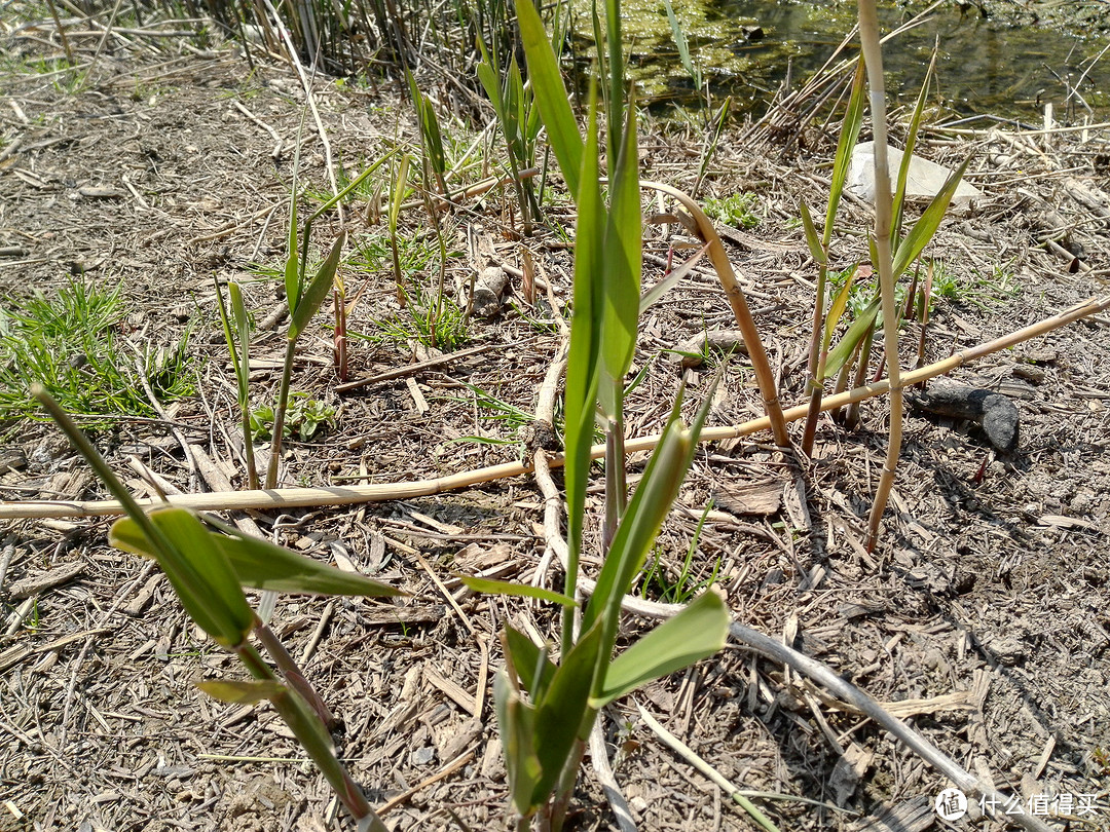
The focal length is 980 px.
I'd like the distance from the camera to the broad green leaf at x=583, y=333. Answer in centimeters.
About 48.0 cm.
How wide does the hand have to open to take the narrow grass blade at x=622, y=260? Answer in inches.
About 0.7 in.
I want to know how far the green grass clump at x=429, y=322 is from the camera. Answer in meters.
About 0.970 m.
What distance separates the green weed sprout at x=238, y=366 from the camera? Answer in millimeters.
About 736 mm.
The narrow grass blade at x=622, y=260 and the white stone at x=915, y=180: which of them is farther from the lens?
The white stone.
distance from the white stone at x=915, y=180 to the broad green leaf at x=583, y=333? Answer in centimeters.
About 94.2 cm.
